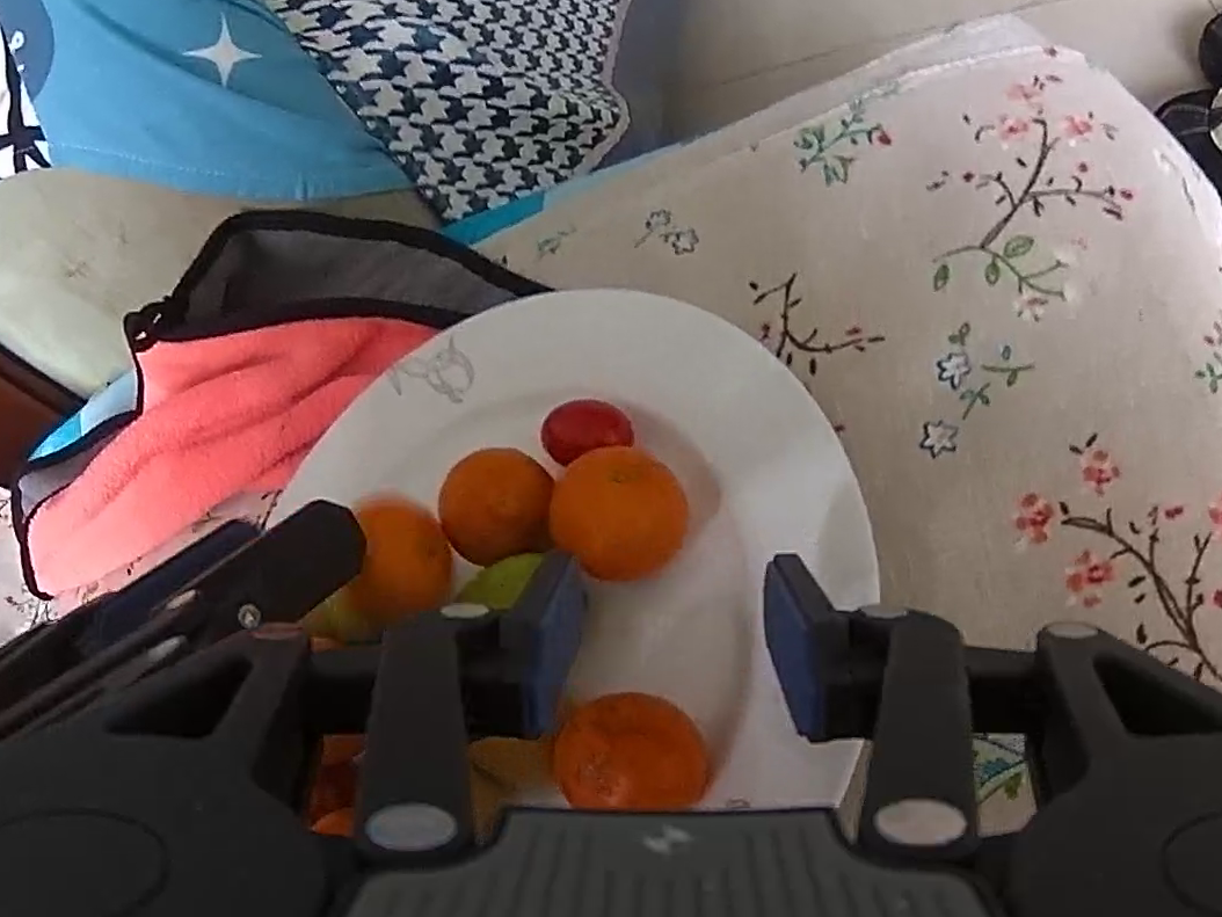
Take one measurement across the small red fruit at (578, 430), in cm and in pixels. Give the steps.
True size ≈ 2.4 cm
Opposite edges: (540, 442), (628, 415)
Size in pixels = √((628 - 540)² + (442 - 415)²) = 92 px
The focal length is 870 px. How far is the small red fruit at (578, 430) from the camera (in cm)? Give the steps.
Depth = focal length × true size / size in pixels = 870 × 2.4 / 92 = 22.7 cm
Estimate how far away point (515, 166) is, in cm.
46.2
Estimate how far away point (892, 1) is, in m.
0.770
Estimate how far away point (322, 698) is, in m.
0.083
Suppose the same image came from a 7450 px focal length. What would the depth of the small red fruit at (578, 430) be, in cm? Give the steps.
Depth = focal length × true size / size in pixels = 7450 × 2.4 / 92 = 194.3 cm
